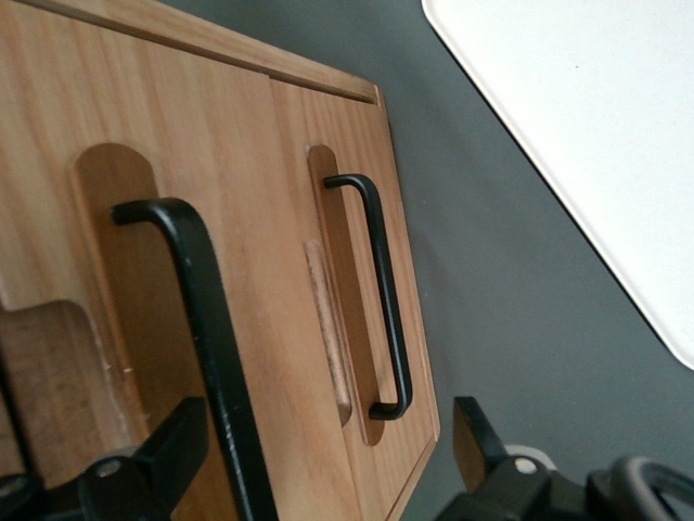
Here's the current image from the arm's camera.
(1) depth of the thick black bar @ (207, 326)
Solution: It's about 5.4 inches away.
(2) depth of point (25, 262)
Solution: It's about 4.7 inches away.
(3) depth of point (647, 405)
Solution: It's about 13.0 inches away.
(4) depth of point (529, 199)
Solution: It's about 13.3 inches away.
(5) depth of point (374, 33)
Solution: It's about 14.5 inches away.
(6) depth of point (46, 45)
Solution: It's about 5.2 inches away.
